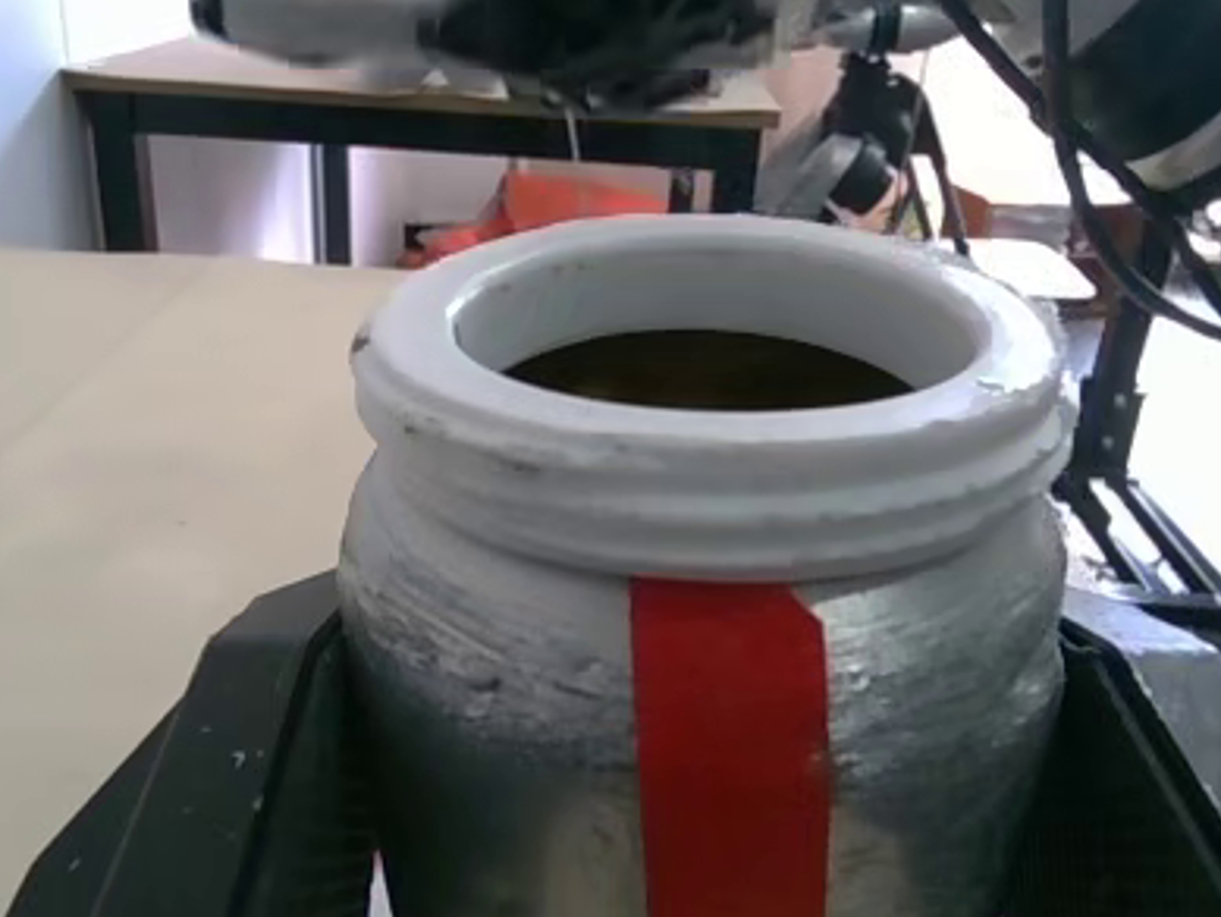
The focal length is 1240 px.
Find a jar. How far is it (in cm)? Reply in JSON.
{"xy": [704, 554], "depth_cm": 6.2}
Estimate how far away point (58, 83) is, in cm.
108.0
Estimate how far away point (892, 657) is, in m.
0.07
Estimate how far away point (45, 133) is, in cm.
107.0
